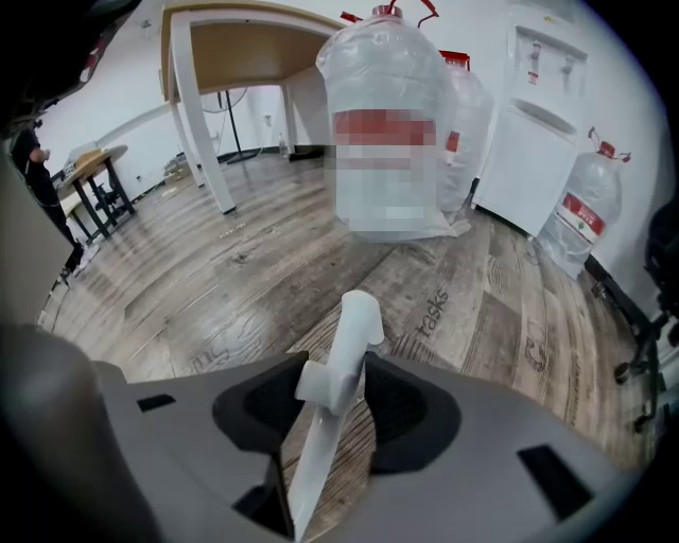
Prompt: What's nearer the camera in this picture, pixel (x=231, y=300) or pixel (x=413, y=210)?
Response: pixel (x=231, y=300)

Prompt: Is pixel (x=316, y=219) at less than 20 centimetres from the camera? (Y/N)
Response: N

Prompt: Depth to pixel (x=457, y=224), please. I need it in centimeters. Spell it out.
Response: thirty-four centimetres

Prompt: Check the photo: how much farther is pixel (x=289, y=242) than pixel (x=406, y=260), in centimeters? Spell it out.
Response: five centimetres

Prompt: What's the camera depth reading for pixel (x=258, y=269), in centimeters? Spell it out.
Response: twenty-nine centimetres

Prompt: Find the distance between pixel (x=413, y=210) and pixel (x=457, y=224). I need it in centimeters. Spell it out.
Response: fifteen centimetres

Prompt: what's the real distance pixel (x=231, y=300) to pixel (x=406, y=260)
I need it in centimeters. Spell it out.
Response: thirty-three centimetres

